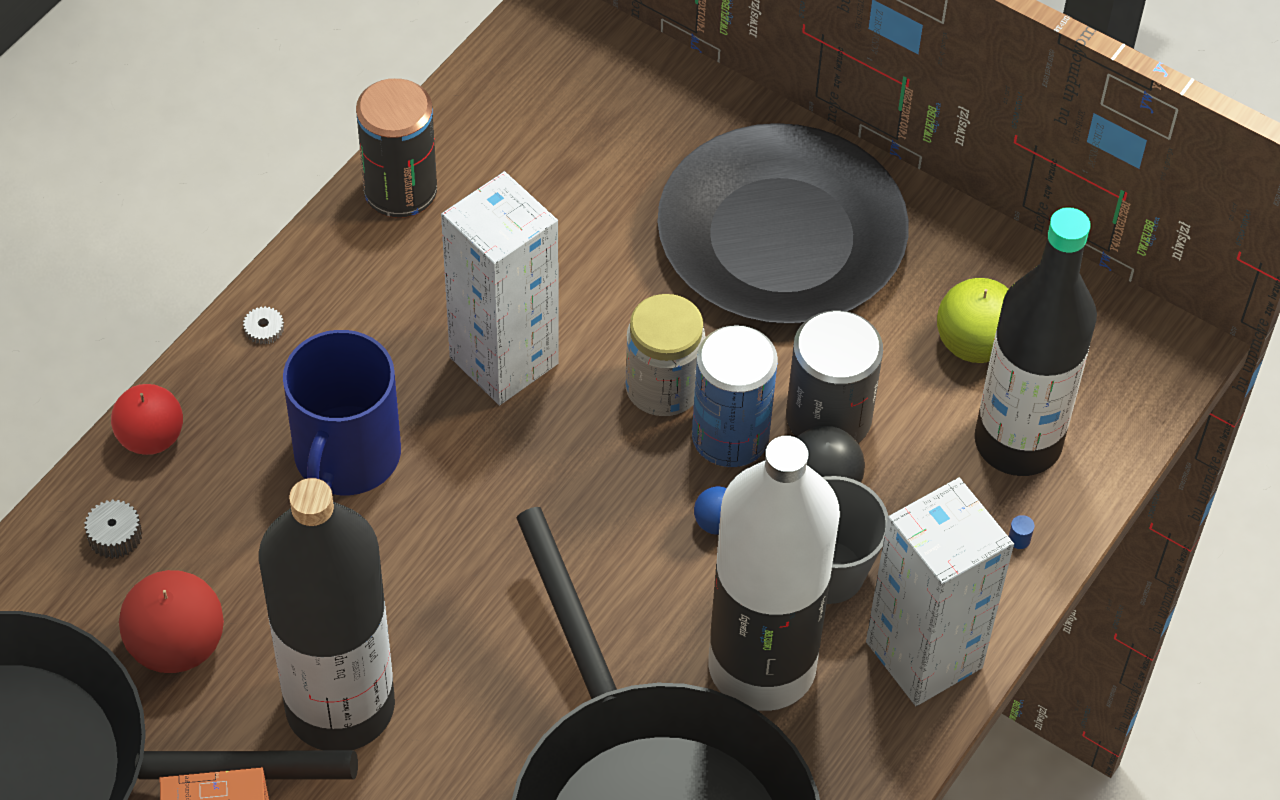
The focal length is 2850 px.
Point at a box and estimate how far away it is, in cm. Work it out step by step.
Pixel: (938, 590)
Opposite edges: (877, 576), (997, 607)
Span in the image = √((997 - 877)² + (607 - 576)²) = 124 px
Real span ≈ 9.6 cm
Distance from the camera = focal length × real span / span in the image = 2850 × 9.6 / 124 = 220.6 cm
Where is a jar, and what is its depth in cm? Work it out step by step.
Pixel: (663, 354)
Opposite edges: (626, 348), (696, 360)
Span in the image = √((696 - 626)² + (360 - 348)²) = 71 px
Real span ≈ 5.9 cm
Distance from the camera = focal length × real span / span in the image = 2850 × 5.9 / 71 = 236.8 cm
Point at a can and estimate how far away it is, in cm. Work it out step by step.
Pixel: (834, 374)
Opposite edges: (829, 425), (842, 311)
Span in the image = √((842 - 829)² + (425 - 311)²) = 115 px
Real span ≈ 9.6 cm
Distance from the camera = focal length × real span / span in the image = 2850 × 9.6 / 115 = 237.9 cm
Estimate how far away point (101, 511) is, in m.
2.351
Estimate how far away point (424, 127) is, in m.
2.466
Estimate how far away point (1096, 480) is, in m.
2.414
